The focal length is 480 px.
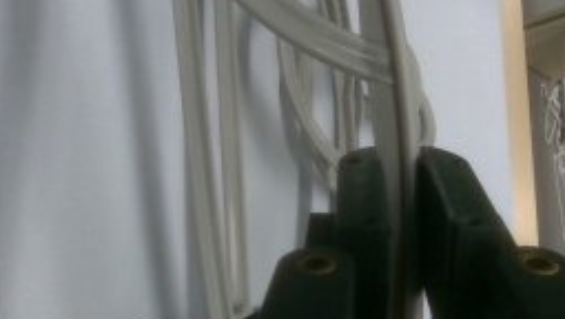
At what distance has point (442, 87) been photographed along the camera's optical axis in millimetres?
371

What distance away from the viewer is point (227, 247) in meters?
0.24

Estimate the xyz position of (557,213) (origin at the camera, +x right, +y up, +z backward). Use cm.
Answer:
(122.3, -24.4, -199.3)

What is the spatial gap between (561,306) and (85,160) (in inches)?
7.49

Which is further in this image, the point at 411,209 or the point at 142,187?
the point at 142,187

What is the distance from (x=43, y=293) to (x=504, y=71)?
44.9 centimetres

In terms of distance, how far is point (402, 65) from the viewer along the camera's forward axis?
85mm

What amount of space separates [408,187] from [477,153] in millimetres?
335

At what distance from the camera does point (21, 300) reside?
0.19m

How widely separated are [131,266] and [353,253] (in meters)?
0.16

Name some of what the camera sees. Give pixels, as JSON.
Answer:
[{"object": "hanger", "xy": [388, 111]}]

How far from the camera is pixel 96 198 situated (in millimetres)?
208

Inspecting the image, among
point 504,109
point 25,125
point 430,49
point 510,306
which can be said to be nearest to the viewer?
point 510,306

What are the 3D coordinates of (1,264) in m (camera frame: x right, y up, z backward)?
(-0.098, -0.037, -0.187)

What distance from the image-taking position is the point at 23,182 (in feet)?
0.64

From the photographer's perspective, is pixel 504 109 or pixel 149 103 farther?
pixel 504 109

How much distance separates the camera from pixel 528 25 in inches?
66.77

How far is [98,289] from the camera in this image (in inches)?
8.03
